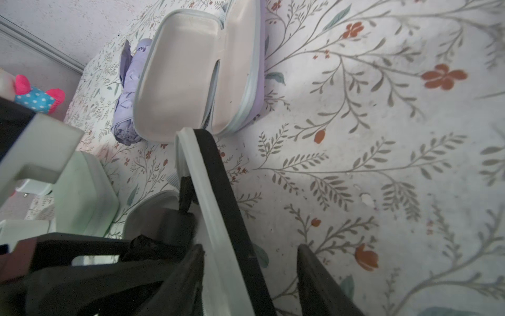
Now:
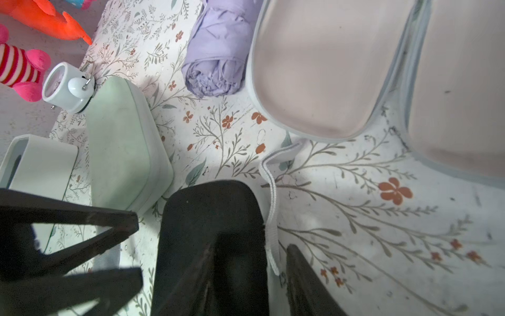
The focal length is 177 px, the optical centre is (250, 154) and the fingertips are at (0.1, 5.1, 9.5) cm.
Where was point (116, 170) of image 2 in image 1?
[73, 208]
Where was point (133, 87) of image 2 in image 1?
[88, 155]
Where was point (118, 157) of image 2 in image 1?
[75, 199]
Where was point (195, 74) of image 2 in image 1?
[119, 131]
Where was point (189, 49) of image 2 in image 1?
[114, 118]
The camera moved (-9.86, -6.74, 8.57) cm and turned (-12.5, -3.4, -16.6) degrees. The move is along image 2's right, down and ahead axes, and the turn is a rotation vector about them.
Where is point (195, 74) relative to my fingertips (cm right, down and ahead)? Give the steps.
Same point in image 1: (119, 131)
Lens distortion: small
Without the rotation = (119, 131) rotated by (12.5, 3.4, 16.6) degrees = (143, 55)
Parallax in x = 143 − 195 = -52 px
Pixels from centre = 143 − 250 = -107 px
Depth = (focal length × move right − pixels from centre × move ahead) ÷ parallax = (177 × (-9.86) − (-107) × 8.57) ÷ (-52) = (-1745.22 − (-916.99)) ÷ (-52) = -828.23 ÷ (-52) = 15.9 cm
Right of the camera ≈ -5.0 cm
Down from the camera ≈ -6.8 cm
Offset = (right, down, depth) − fingertips = (-5.0, -6.8, 15.9) − (0.1, 5.1, 9.5) = (-5.1, -11.9, 6.4) cm
Between the fingers? no
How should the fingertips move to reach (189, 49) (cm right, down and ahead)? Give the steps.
Same point in image 1: (114, 118)
Lens distortion: small
Without the rotation = (114, 118) rotated by (12.5, 3.4, 16.6) degrees = (140, 39)
Parallax in x = 140 − 189 = -49 px
Pixels from centre = 140 − 250 = -110 px
Depth = (focal length × move right − pixels from centre × move ahead) ÷ parallax = (177 × (-9.86) − (-110) × 8.57) ÷ (-49) = (-1745.22 − (-942.7)) ÷ (-49) = -802.52 ÷ (-49) = 16.4 cm
Right of the camera ≈ -5.7 cm
Down from the camera ≈ -9.1 cm
Offset = (right, down, depth) − fingertips = (-5.7, -9.1, 16.4) − (0.1, 5.1, 9.5) = (-5.8, -14.2, 6.9) cm
Between the fingers? no
